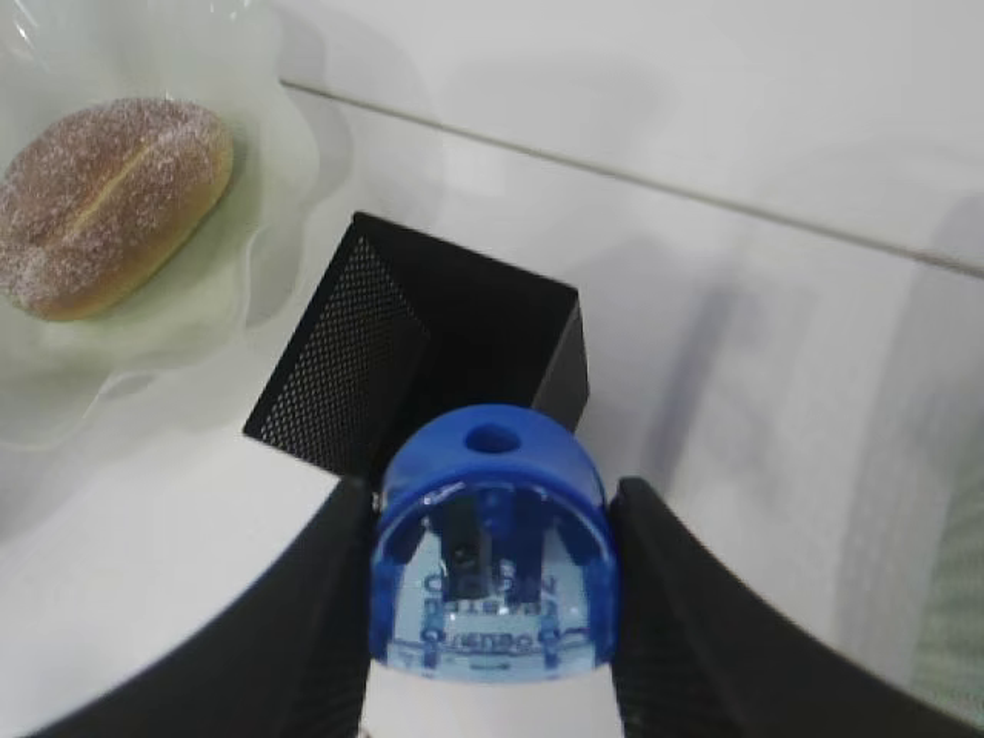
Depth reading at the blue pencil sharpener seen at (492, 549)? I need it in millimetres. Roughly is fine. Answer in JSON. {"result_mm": 96}
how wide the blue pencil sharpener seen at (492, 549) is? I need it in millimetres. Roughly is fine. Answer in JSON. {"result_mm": 31}
